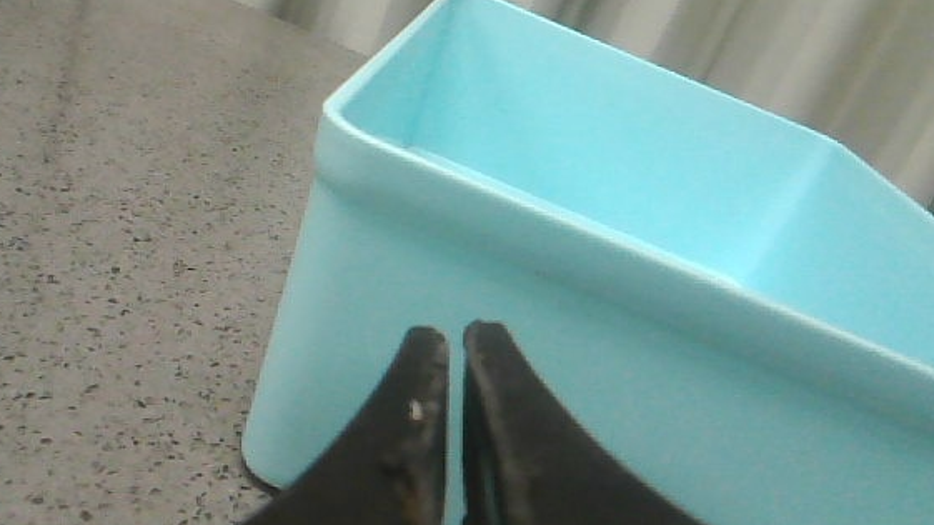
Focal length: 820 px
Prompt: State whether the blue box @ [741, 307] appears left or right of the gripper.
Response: Should be right.

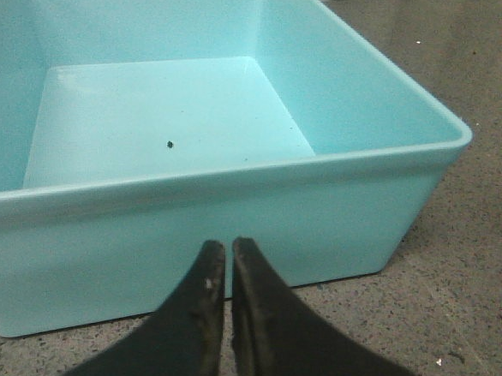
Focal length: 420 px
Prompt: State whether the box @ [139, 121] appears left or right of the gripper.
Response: Should be left.

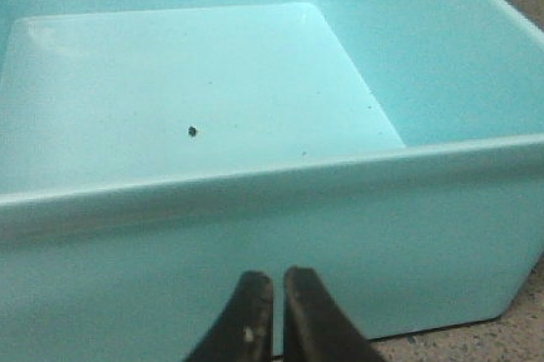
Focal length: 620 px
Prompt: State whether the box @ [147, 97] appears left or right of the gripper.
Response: Should be left.

